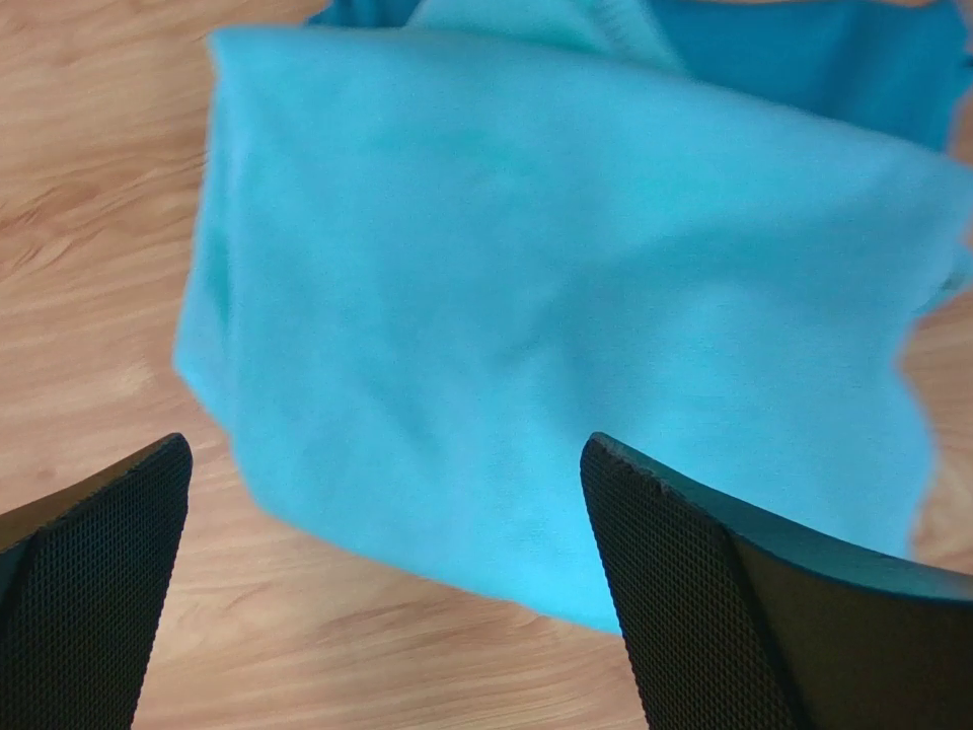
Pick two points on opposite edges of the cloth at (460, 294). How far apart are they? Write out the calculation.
True span ≈ 25.2 cm
Endpoints: (195, 241), (906, 384)
Apparent span = √((906 − 195)² + (384 − 241)²) = 725 px
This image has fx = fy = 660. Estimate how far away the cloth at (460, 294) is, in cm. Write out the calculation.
Distance = focal length × true span ÷ apparent span = 660 × 25.2 ÷ 725 = 22.9 cm
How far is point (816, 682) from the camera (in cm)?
6.7
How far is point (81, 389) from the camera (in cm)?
29.5
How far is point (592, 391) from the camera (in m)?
0.218
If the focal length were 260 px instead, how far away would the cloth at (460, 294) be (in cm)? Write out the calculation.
Distance = focal length × true span ÷ apparent span = 260 × 25.2 ÷ 725 = 9.0 cm
